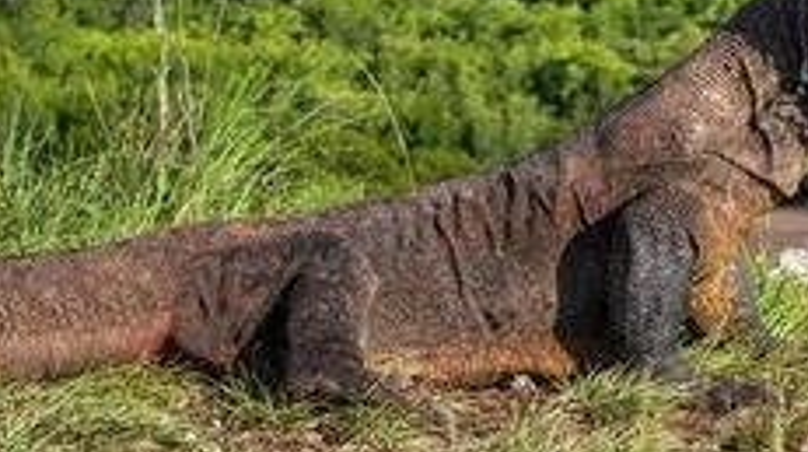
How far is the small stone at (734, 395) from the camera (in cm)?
534.4
